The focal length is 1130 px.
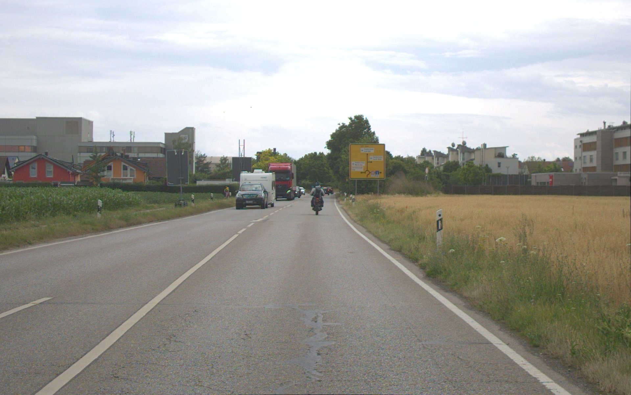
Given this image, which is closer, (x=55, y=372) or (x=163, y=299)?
(x=55, y=372)

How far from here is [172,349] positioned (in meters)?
10.4

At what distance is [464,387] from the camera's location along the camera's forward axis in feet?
29.1

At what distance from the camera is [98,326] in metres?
12.0

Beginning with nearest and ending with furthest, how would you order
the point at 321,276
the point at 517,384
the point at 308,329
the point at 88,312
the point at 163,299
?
1. the point at 517,384
2. the point at 308,329
3. the point at 88,312
4. the point at 163,299
5. the point at 321,276

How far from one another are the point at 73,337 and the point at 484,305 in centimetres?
586

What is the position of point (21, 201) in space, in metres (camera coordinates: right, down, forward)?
(-13.04, 0.35, 50.37)

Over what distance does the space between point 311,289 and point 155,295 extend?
2.46 meters

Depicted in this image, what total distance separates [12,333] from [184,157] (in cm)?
5385

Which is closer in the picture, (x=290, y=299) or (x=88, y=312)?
(x=88, y=312)

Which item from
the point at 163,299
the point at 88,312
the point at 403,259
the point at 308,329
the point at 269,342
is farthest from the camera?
the point at 403,259

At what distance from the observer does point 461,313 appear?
13929mm

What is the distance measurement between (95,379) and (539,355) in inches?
164

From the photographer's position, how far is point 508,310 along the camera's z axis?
43.3ft

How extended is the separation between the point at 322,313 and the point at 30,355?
4314 millimetres

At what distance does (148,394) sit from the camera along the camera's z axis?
824cm

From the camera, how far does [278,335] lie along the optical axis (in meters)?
11.5

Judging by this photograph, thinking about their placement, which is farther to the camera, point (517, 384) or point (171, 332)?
point (171, 332)

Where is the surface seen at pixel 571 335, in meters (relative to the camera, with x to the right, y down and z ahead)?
(2.45, 1.33, 10.66)

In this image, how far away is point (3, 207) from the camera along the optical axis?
4750 centimetres

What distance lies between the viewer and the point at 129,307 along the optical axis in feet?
45.1

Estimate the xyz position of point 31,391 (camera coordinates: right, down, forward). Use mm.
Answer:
(-2065, 1443, 8258)

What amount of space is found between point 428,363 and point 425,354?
45 cm
